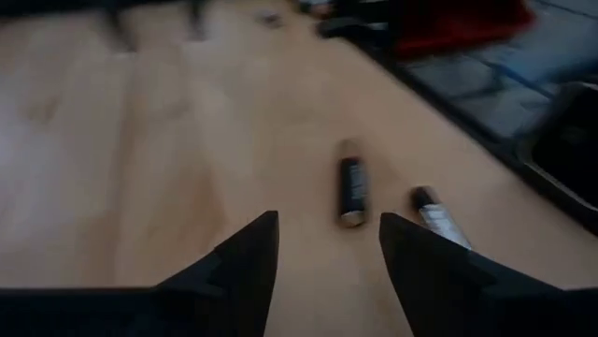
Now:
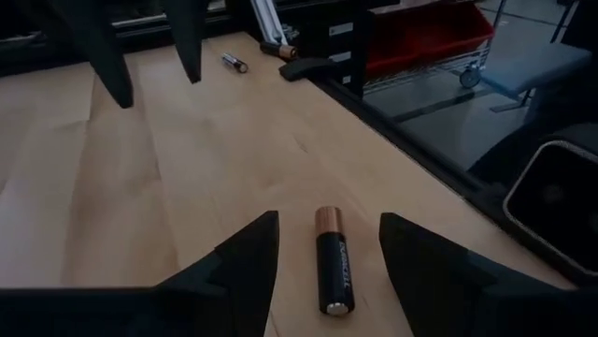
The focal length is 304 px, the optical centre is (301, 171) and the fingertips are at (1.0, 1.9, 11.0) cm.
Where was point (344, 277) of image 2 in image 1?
[360, 191]
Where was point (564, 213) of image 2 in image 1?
[588, 156]
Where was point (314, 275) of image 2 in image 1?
[332, 194]
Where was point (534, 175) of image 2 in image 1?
[564, 119]
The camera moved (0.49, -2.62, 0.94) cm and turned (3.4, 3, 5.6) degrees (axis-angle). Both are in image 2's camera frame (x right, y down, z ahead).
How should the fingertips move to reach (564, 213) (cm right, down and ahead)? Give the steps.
In image 1: (588, 156)
Lens distortion: small
Without the rotation = (588, 156) rotated by (-3.4, -3, -5.6) degrees = (557, 148)
Shift in y = 148 - 213 = -65 px
Pixels from centre = 148 - 171 = -23 px
Depth = (focal length * move down - pixels from centre * move ahead) / shift = (304 * (-2.62) - (-23) * 0.94) / (-65) = (-796.48 - (-21.62)) / (-65) = -774.86 / (-65) = 11.9 cm
Right of the camera ~ 10.5 cm
Down from the camera ~ 1.7 cm
From the fingertips = (right, down, depth) - fingertips = (10.5, 1.7, 11.9) - (1.0, 1.9, 11.0) = (9.5, -0.2, 0.9) cm
Between the fingers? no
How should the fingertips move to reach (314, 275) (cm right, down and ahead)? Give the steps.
In image 1: (332, 194)
Lens distortion: small
Without the rotation = (332, 194) rotated by (-3.4, -3, -5.6) degrees = (319, 210)
Shift in y = 210 - 275 = -65 px
Pixels from centre = 210 - 171 = 39 px
Depth = (focal length * move down - pixels from centre * move ahead) / shift = (304 * (-2.62) - 39 * 0.94) / (-65) = (-796.48 - 36.66) / (-65) = -833.14 / (-65) = 12.8 cm
Right of the camera = (x - centre x) * depth / focal length = (314 - 301) * 12.8 / 304 = 0.5 cm
Down from the camera = (y - centre y) * depth / focal length = (275 - 171) * 12.8 / 304 = 4.4 cm
From the fingertips = (right, down, depth) - fingertips = (0.5, 4.4, 12.8) - (1.0, 1.9, 11.0) = (-0.5, 2.5, 1.8) cm
Between the fingers? no
